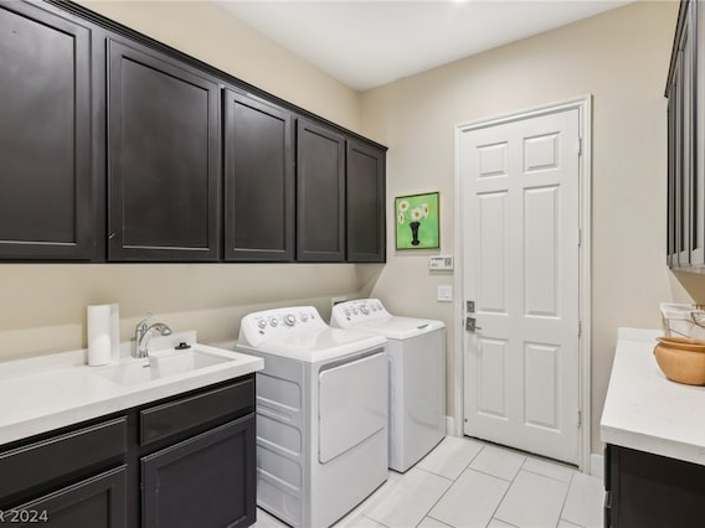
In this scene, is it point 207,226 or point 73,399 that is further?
point 207,226

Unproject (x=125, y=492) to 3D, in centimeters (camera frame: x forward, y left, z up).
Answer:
(138, 83, -84)

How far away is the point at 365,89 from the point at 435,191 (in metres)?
1.24

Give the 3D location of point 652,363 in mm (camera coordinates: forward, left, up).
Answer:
(1627, -1378, -460)

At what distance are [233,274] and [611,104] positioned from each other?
2665mm

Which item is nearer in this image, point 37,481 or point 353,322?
point 37,481

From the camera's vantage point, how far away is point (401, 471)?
241 centimetres

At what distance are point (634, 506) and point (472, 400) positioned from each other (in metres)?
1.87

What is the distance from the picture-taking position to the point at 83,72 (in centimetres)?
147

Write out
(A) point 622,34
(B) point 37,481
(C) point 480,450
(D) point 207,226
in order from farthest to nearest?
(C) point 480,450
(A) point 622,34
(D) point 207,226
(B) point 37,481

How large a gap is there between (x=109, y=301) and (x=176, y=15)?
1647mm

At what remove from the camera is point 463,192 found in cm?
285

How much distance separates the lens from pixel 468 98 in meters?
2.83

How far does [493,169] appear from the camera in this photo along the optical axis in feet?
8.88

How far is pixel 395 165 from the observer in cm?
323

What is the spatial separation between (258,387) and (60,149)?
1.44 m

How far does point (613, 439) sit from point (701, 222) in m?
0.65

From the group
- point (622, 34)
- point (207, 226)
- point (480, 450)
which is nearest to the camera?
point (207, 226)

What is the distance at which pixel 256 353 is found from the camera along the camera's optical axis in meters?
2.14

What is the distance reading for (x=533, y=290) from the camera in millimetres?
2546

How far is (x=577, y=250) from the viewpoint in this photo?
2378 millimetres

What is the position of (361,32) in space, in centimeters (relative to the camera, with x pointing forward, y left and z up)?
(256, -7, 162)

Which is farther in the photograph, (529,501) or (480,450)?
(480,450)
